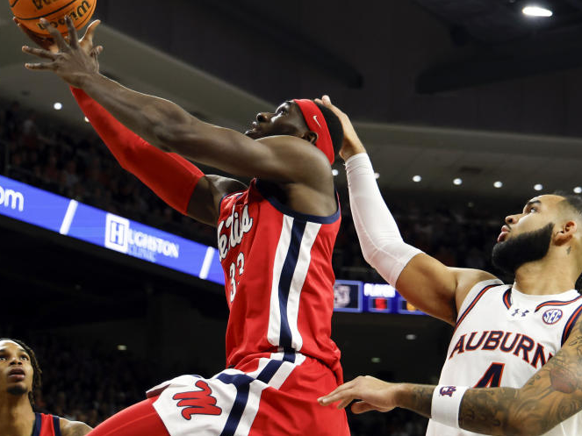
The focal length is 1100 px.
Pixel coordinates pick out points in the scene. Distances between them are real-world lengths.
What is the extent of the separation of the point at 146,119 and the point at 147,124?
1cm

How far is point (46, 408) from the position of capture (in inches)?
662

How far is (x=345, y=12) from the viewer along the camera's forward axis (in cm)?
2221

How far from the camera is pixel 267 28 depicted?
67.3 ft

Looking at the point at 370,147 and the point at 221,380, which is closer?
the point at 221,380

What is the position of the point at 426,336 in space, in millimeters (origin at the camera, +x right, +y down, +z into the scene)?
(3225, 2827, 26346)

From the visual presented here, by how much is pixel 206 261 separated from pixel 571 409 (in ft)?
57.2

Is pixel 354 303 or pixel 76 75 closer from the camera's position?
pixel 76 75

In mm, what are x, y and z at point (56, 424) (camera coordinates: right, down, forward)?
(-1143, 1006, 5402)

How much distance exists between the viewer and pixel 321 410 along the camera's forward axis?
10.8 ft

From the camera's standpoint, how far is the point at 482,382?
3203 mm

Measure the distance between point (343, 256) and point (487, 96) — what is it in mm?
4520

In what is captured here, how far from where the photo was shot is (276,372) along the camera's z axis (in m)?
3.25

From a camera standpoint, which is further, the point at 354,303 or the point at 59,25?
the point at 354,303

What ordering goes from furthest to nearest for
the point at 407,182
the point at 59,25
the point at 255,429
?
the point at 407,182, the point at 59,25, the point at 255,429

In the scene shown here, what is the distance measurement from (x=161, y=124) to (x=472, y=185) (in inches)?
907

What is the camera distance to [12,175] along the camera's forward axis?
17932 millimetres

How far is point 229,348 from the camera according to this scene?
11.4 feet

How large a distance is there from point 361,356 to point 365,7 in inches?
388

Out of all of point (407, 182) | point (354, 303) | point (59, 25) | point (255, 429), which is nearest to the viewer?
point (255, 429)

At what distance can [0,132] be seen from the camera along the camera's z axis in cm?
1892

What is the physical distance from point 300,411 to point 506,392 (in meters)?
0.65

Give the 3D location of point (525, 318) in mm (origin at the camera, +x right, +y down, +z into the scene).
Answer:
(691, 297, 3252)
